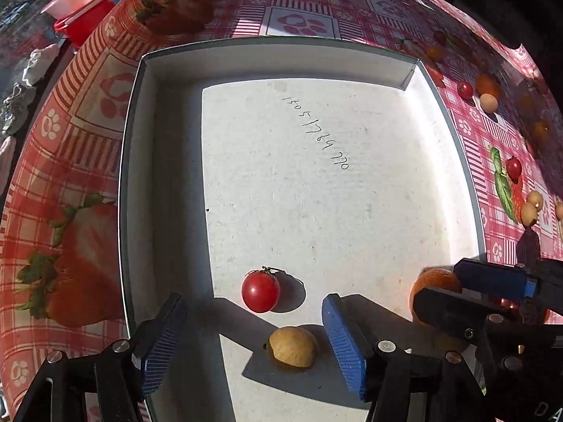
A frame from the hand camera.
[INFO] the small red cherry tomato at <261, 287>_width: 2cm.
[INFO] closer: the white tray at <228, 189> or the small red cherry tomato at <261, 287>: The small red cherry tomato.
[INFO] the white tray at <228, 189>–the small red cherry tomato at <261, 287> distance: 6cm.
